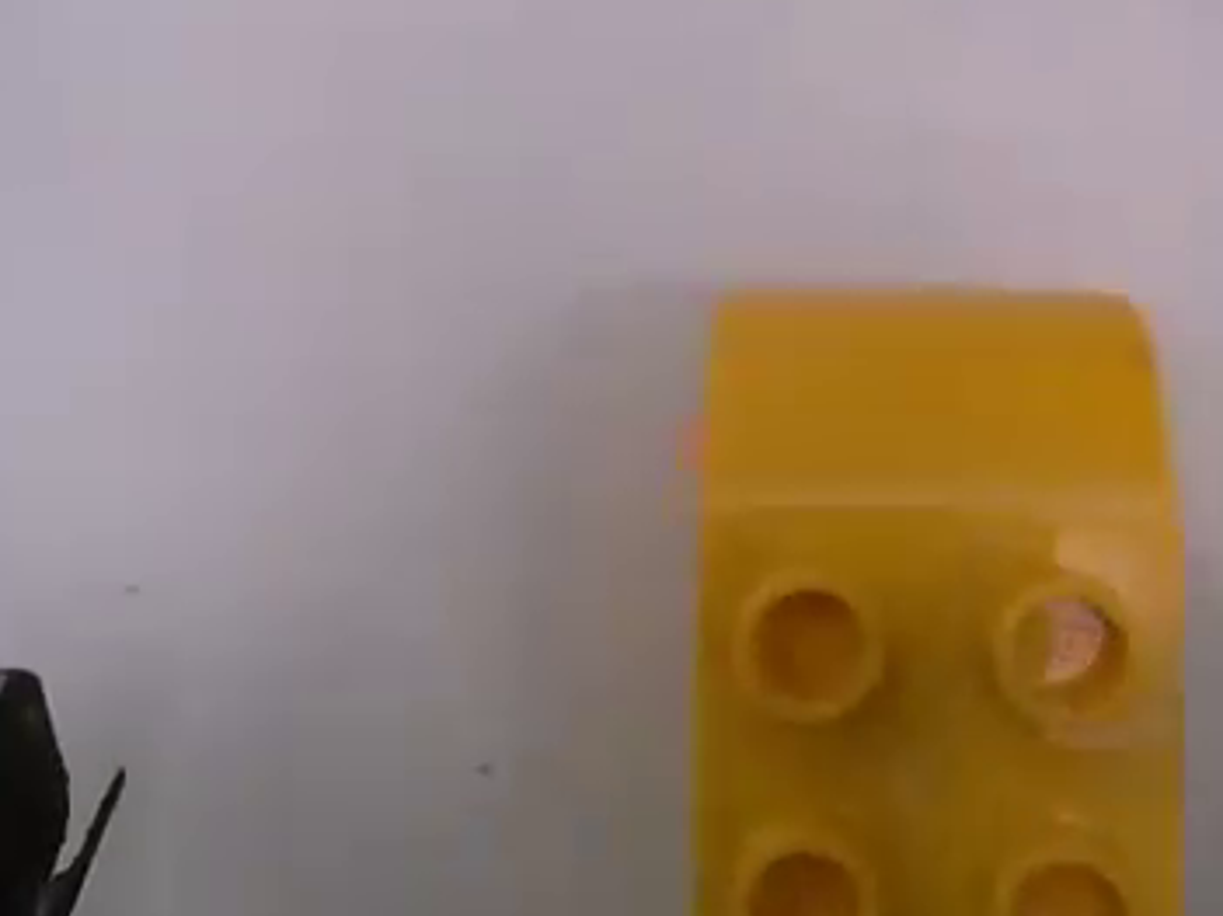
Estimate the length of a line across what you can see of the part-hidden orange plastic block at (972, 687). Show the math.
Real size: about 3.0 cm
Endpoints: (698, 687), (1179, 687)
Size in pixels = 1179 - 698 = 481 px
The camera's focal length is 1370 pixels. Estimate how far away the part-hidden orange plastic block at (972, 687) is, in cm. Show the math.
Distance = focal length * real size / size in pixels = 1370 * 3.0 / 481 = 8.5 cm
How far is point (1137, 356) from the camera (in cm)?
9.4
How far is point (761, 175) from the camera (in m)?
0.113
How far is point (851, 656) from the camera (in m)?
0.087
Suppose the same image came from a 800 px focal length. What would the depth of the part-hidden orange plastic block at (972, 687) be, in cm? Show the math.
Distance = focal length * real size / size in pixels = 800 * 3.0 / 481 = 5.0 cm
